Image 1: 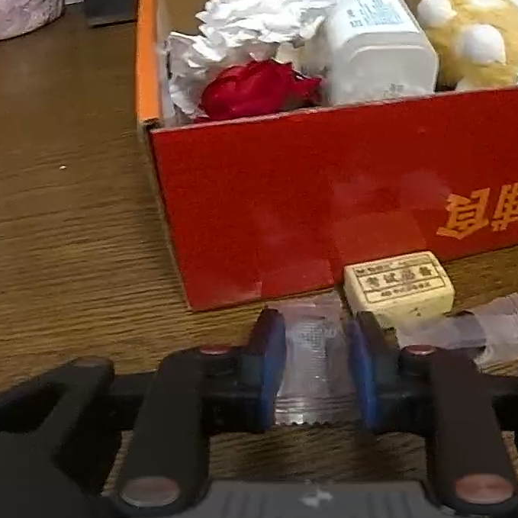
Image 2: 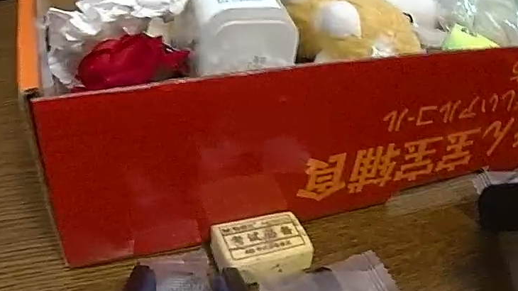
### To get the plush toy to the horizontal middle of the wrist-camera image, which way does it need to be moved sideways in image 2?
left

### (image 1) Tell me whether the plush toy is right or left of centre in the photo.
right

